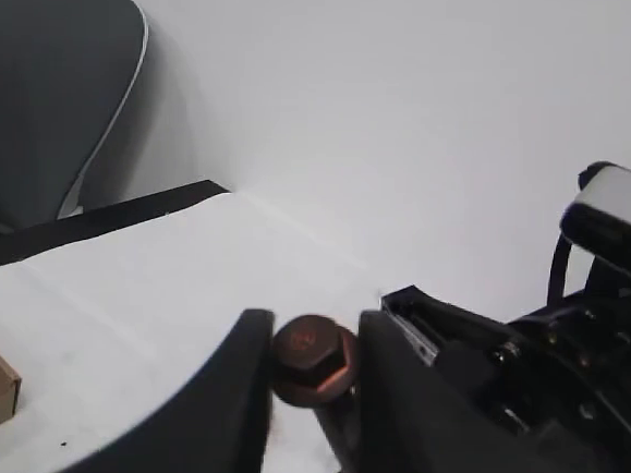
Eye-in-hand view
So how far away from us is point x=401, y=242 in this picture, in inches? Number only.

31.5

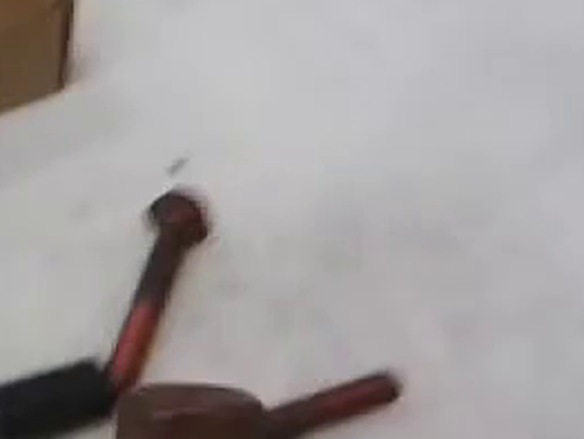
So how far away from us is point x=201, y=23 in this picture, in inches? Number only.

16.7

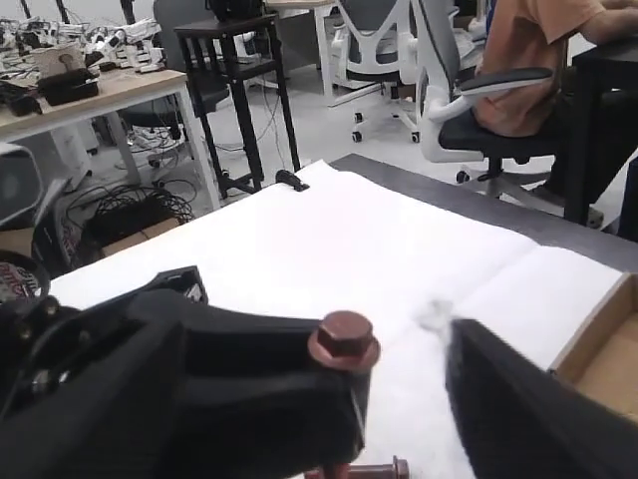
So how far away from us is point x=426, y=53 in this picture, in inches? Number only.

65.5

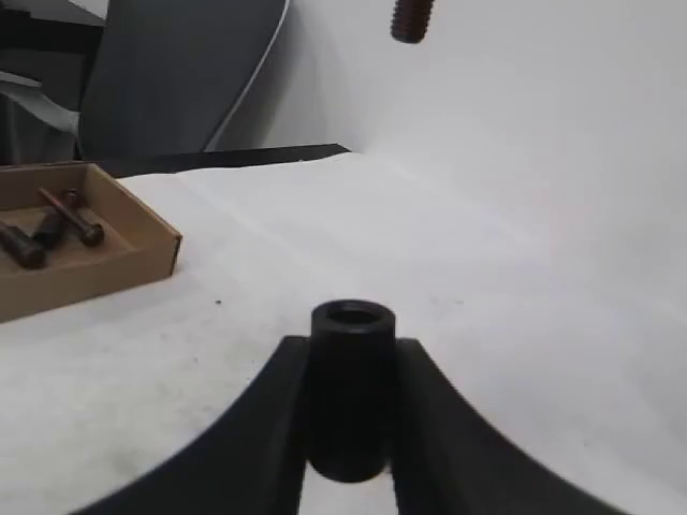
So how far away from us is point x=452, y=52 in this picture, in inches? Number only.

31.4

